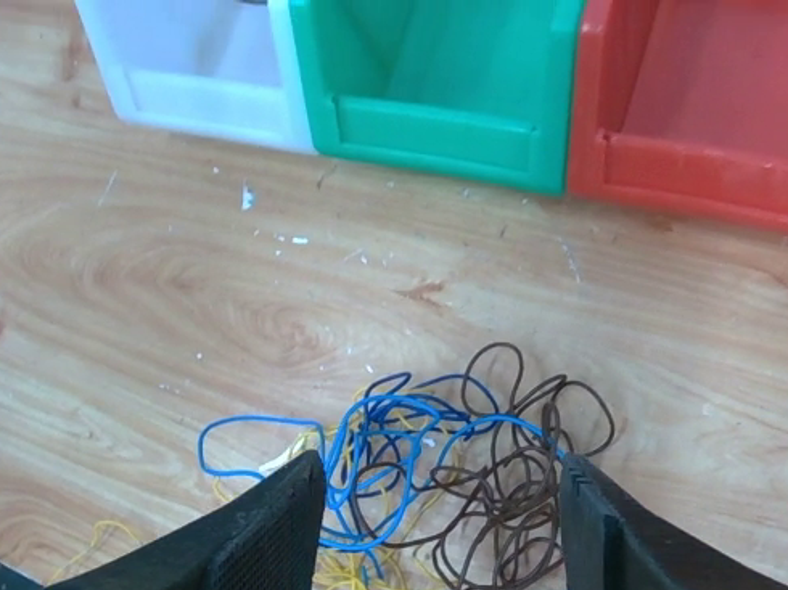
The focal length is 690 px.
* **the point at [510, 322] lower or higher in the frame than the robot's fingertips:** Higher.
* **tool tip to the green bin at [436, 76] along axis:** 10.2 inches.
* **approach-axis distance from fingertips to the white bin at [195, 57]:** 11.6 inches.
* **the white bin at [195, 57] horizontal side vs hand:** Left.
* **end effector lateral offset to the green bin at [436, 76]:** 0.5 inches left.
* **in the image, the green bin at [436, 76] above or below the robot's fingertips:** Above.
